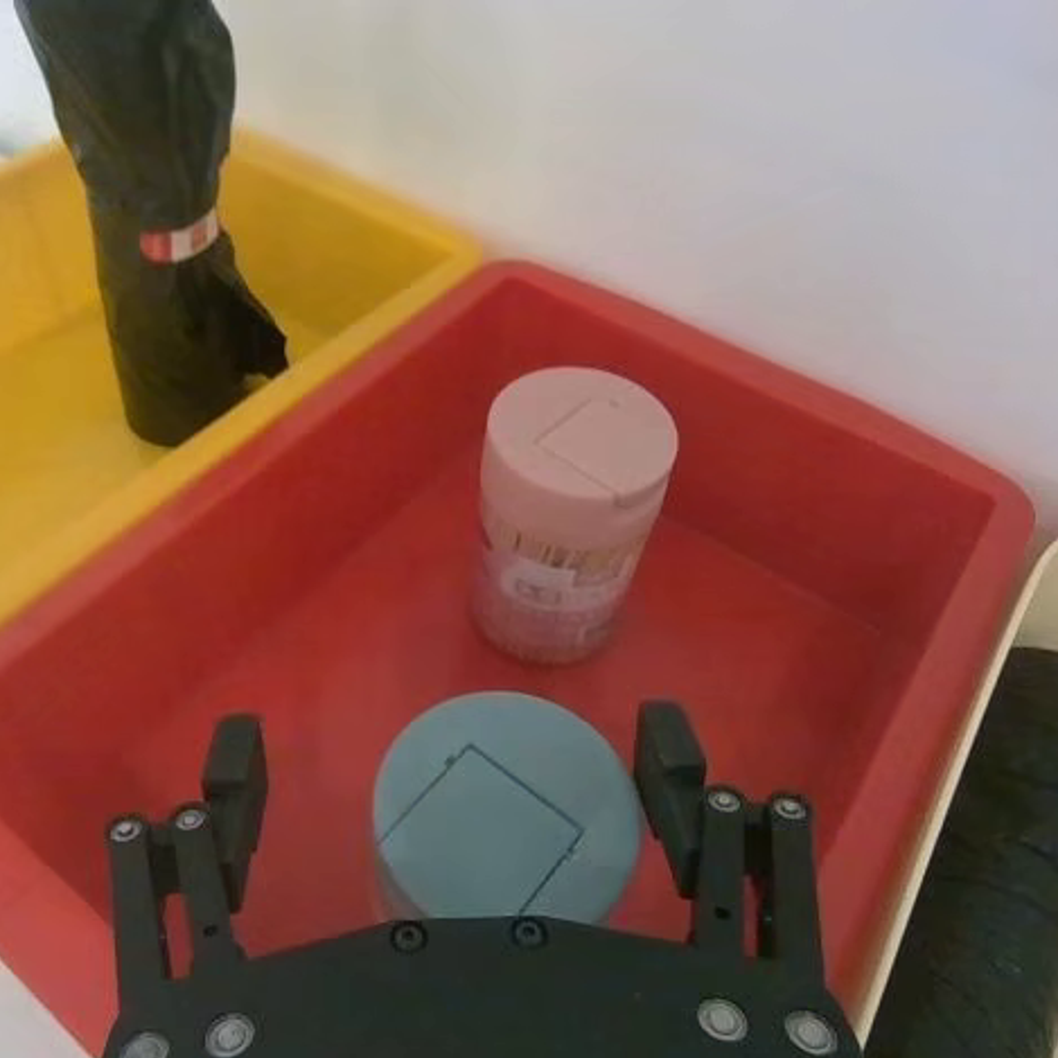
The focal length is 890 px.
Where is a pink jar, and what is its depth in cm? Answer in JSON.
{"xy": [574, 510], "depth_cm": 22.0}
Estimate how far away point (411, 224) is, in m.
0.32
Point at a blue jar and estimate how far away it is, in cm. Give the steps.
Pixel: (499, 831)
Edges: (375, 800), (640, 811)
Span in pixels = sqrt((640 - 375)^2 + (811 - 800)^2) = 265 px
Real span: about 4.9 cm
Distance from the camera = focal length * real span / span in pixels = 890 * 4.9 / 265 = 16.5 cm
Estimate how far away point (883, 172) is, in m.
0.23
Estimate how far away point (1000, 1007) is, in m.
0.18
